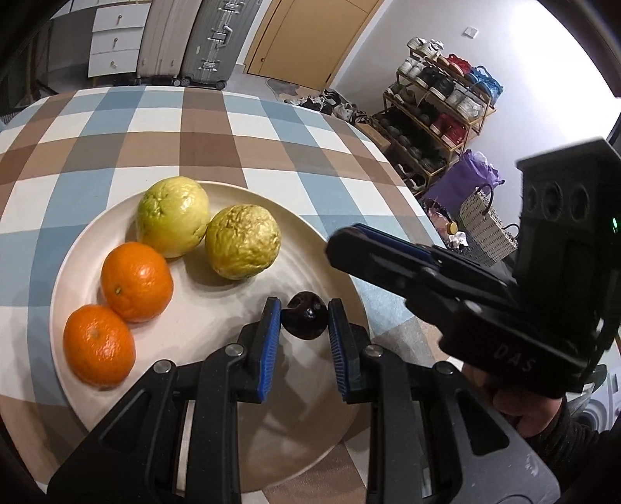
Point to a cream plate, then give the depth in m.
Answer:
(206, 306), 0.156 m

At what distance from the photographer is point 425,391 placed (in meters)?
0.062

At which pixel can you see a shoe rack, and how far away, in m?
(439, 105), 1.355 m

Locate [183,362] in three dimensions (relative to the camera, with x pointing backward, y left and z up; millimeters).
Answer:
(-127, 79, -78)

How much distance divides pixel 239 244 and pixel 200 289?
0.052 meters

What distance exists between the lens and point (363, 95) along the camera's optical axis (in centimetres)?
218.4

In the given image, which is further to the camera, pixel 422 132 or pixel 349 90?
pixel 349 90

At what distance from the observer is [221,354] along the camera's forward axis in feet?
0.241

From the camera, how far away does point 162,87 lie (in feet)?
0.997

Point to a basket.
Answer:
[485, 229]

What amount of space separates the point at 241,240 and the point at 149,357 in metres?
0.101

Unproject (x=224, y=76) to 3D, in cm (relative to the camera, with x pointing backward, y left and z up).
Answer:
(-149.0, 63.4, 133.2)

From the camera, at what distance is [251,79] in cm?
193.8

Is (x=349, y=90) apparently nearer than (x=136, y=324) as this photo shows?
No

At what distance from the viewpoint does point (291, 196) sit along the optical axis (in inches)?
10.79

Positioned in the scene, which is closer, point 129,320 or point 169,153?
point 129,320

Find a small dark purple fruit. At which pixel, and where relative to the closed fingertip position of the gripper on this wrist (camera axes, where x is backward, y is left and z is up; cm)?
[305, 316], offset (0.5, -0.1, -0.5)

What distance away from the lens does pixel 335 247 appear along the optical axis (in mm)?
131

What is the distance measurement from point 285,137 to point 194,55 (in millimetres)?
1637

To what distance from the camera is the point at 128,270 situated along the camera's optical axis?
0.340ft

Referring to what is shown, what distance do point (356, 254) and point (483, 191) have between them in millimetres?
1475
